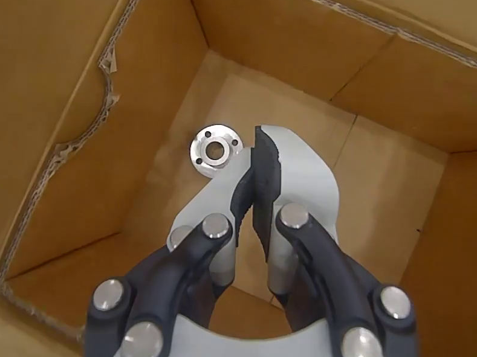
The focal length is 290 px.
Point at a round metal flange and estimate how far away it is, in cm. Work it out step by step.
Location: (216, 143)
Endpoints: (194, 166), (232, 129)
Apparent span = sqrt((232 - 194)**2 + (166 - 129)**2) = 53 px
Physical span ~ 5.5 cm
Distance from the camera = focal length * physical span / apparent span = 290 * 5.5 / 53 = 30.1 cm
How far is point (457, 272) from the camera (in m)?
0.225
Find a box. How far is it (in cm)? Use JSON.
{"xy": [445, 17], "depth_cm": 14.4}
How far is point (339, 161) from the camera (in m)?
0.308
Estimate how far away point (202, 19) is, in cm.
25.3
